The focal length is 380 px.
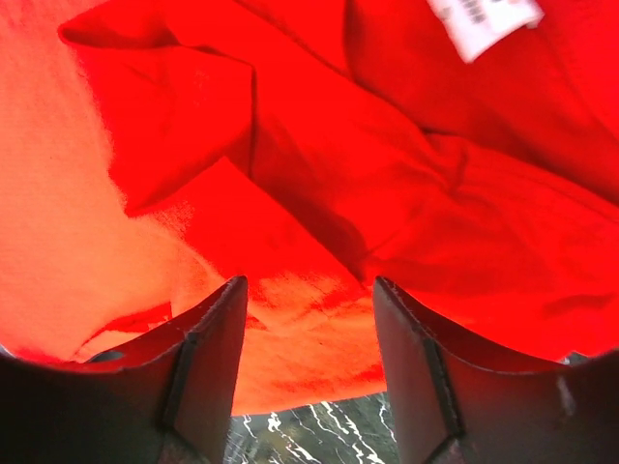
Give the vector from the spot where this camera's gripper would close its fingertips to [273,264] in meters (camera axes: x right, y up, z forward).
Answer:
(-0.014, 0.008, 0.004)

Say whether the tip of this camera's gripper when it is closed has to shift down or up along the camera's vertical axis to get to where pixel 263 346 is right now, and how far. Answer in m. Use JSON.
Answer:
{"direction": "down", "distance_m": 0.050}

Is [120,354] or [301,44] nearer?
[120,354]

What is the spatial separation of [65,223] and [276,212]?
18.1cm

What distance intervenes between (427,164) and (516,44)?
4.1 centimetres

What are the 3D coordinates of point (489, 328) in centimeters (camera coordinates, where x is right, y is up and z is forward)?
(6.9, -3.6, 14.8)

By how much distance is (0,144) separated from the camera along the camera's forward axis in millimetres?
226

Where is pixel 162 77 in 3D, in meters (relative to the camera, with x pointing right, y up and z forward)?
(-0.055, 0.058, 0.137)

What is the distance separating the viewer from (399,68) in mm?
116

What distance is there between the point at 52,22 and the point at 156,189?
0.093 metres

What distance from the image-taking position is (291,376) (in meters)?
0.236

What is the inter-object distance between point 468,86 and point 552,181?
38 millimetres

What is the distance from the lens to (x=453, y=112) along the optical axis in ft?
0.388

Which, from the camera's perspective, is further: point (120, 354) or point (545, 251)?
point (545, 251)

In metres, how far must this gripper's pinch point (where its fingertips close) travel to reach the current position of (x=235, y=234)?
0.035

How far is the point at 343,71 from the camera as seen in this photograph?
0.394 ft

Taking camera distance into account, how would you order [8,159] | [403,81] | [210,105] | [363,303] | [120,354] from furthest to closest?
[8,159] → [363,303] → [210,105] → [403,81] → [120,354]

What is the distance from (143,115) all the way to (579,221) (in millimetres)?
149

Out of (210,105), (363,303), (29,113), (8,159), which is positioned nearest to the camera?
(210,105)

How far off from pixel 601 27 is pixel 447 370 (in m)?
0.092

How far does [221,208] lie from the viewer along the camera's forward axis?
0.145 metres

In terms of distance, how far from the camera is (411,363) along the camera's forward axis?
3.59 inches

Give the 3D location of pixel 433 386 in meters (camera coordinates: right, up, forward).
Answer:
(0.024, -0.030, 0.075)

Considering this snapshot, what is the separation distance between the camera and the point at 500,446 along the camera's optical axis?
2.18 inches

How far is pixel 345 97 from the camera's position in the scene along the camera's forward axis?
124mm

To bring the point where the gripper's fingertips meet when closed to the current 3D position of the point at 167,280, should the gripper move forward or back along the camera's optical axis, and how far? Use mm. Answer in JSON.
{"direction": "forward", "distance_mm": 89}
